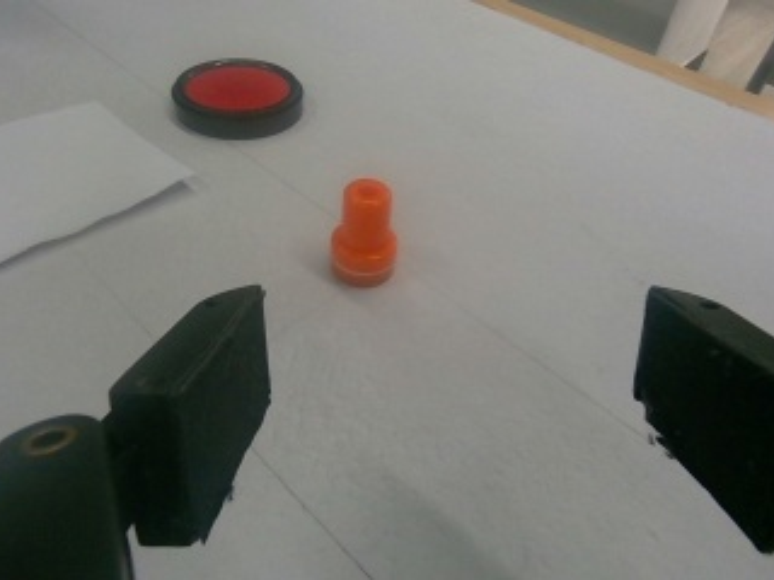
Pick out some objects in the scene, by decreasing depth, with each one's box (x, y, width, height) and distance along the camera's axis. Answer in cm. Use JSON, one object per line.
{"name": "red and black button", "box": [172, 58, 130, 82], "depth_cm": 27.7}
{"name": "orange plastic piece", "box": [331, 179, 66, 109], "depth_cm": 19.7}

